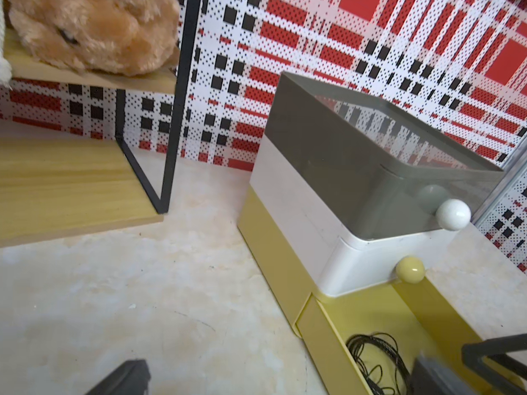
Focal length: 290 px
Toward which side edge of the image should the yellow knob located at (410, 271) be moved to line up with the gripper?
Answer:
Left.
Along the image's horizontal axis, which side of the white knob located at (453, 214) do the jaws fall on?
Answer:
Left.
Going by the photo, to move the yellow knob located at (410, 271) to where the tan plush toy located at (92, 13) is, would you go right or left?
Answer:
Left.
